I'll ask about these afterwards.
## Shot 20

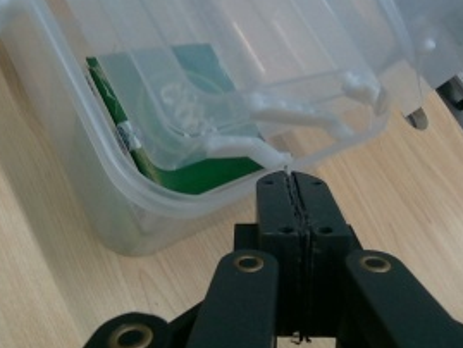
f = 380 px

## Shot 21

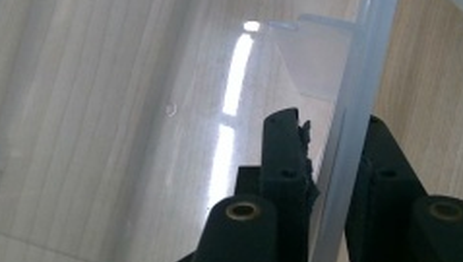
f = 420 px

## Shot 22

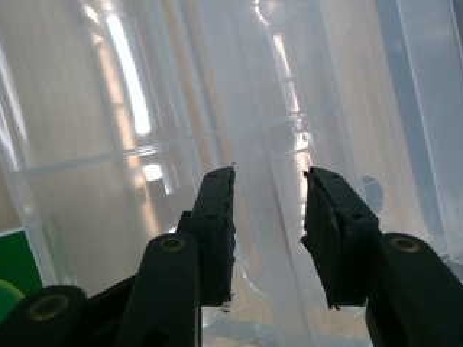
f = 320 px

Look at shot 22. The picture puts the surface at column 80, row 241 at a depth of 249 millimeters.
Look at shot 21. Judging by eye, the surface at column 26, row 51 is 204 millimeters from the camera.
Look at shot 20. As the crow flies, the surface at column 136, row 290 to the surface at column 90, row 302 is 26 millimeters.
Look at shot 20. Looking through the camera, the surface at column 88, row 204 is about 224 millimeters away.
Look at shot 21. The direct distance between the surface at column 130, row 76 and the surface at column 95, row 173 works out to 45 millimeters.
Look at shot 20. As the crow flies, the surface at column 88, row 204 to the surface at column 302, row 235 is 173 millimeters.
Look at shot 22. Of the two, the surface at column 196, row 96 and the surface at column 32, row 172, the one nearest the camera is the surface at column 32, row 172.
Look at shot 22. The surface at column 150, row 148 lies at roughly 273 millimeters from the camera.
